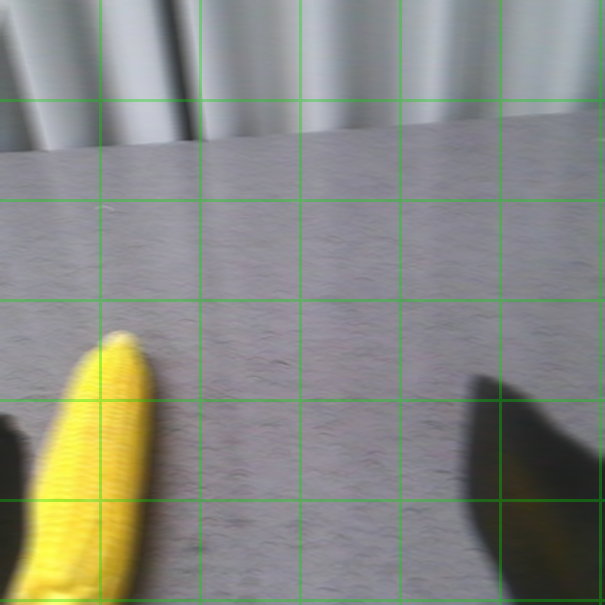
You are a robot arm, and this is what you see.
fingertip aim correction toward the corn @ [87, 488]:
Left: 0.070 metres and down: 0.131 metres
